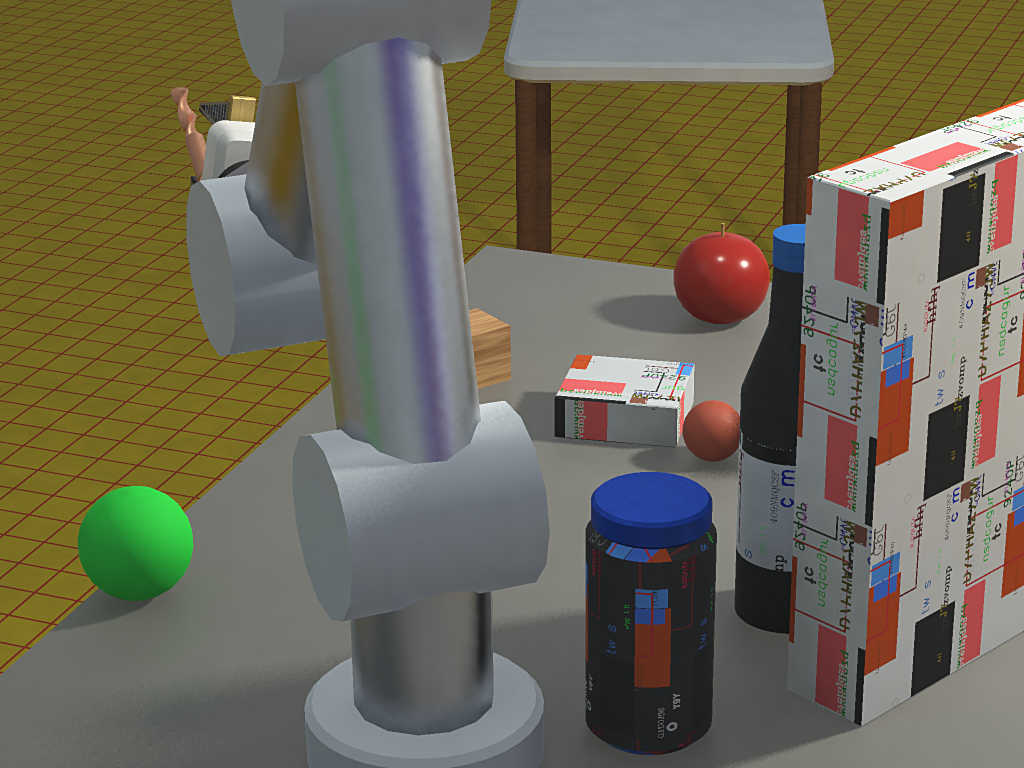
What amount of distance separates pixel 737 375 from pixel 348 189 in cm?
62.0

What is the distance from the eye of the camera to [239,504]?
155.5cm

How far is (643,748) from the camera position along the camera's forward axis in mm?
1275

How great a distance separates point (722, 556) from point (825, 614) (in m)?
0.188

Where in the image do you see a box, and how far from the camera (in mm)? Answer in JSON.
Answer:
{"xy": [624, 400], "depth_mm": 1623}

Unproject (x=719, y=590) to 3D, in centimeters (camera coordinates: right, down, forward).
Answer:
(12.2, 12.1, 144.5)

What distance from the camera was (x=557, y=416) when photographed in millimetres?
1634

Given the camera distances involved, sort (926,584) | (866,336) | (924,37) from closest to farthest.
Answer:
(866,336) < (926,584) < (924,37)

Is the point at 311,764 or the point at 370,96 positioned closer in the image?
the point at 370,96

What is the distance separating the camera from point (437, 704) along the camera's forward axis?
1233 millimetres

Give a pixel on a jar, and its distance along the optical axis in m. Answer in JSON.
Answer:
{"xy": [650, 613], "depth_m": 1.242}

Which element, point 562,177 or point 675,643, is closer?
point 675,643

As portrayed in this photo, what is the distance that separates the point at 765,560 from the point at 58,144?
323.2 centimetres

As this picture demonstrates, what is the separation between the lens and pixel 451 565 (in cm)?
119.2

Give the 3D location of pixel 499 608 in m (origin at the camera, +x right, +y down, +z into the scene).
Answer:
(-0.007, 0.130, 1.428)

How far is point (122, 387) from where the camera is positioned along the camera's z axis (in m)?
3.435

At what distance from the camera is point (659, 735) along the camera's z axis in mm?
1272

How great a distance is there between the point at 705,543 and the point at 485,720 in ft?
0.471

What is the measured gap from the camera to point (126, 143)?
4.426 m
